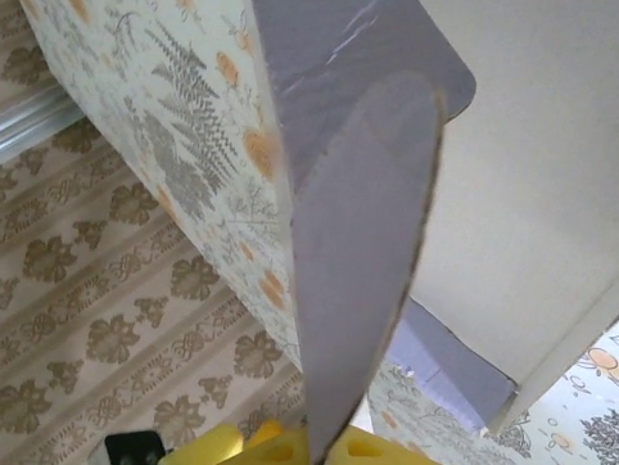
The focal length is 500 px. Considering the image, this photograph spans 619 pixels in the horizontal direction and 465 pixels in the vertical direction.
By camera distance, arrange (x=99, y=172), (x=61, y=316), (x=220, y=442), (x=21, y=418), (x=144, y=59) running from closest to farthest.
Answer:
(x=220, y=442) < (x=144, y=59) < (x=21, y=418) < (x=61, y=316) < (x=99, y=172)

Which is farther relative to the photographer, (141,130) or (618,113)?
(141,130)

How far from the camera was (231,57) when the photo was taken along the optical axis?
0.874 feet

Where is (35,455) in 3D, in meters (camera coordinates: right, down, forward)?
(-0.340, 0.276, 0.603)

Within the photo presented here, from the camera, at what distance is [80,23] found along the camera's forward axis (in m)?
0.442

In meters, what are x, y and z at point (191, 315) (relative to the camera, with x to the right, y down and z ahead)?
(-0.165, 0.116, 0.698)

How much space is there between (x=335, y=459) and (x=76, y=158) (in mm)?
762

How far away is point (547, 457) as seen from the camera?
0.261m

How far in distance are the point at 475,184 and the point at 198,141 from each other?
259 mm

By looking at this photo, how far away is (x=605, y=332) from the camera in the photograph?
17.3cm

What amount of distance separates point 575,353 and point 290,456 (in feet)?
0.519

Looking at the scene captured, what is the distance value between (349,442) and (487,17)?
11.8 centimetres

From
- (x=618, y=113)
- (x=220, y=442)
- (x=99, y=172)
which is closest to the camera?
(x=618, y=113)

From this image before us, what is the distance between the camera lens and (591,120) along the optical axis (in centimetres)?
13.3

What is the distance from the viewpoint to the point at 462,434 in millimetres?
334

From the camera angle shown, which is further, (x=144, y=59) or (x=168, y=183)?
(x=168, y=183)

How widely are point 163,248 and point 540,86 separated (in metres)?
0.646

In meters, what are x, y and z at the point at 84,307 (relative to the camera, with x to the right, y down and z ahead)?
(-0.305, 0.102, 0.673)

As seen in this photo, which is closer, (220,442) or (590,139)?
(590,139)

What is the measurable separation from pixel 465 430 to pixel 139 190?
58.0cm

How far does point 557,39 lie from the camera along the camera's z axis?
12.7 centimetres

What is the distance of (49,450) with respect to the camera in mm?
608

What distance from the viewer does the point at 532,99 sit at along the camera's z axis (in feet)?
0.469
